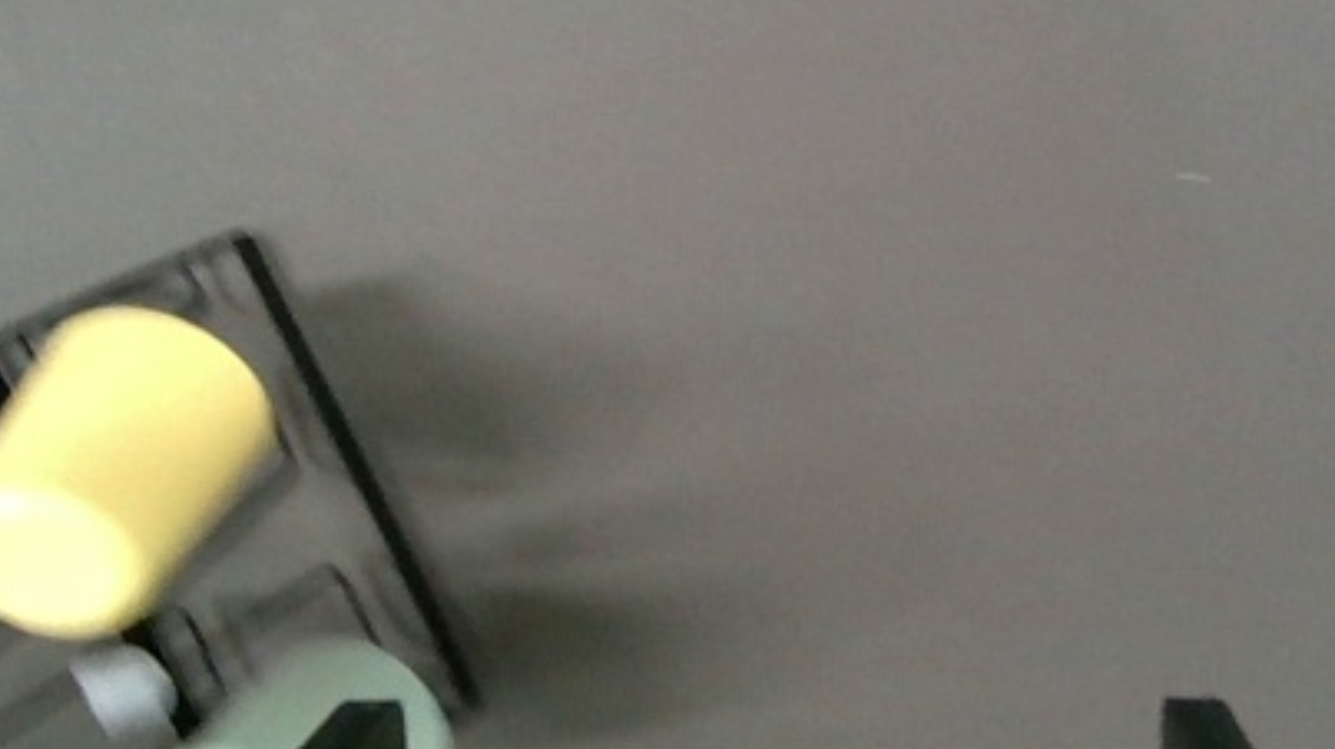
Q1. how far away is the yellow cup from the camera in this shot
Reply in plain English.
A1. The yellow cup sits 16.0 in from the camera.

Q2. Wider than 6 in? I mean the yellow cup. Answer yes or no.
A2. No.

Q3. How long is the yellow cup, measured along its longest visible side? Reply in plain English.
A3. Tip to tip, the yellow cup measures about 4.3 in.

